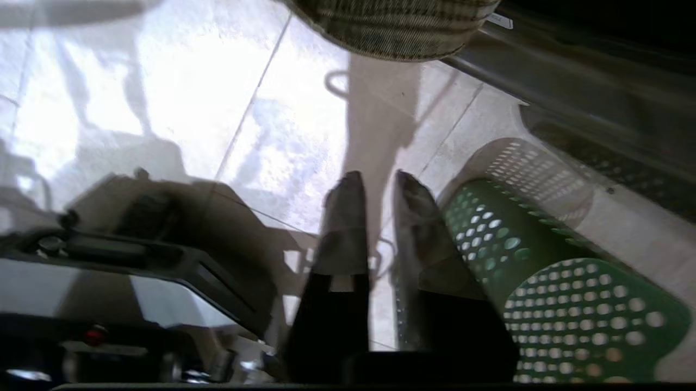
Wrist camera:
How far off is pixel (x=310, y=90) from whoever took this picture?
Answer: 61.5 centimetres
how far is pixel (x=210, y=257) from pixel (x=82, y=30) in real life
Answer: 41.9 centimetres
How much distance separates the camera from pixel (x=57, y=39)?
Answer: 55.7 centimetres
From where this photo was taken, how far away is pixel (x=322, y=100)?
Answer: 62.2 centimetres
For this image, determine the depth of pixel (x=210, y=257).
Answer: 53.6 centimetres
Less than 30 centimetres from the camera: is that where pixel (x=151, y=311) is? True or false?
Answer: false
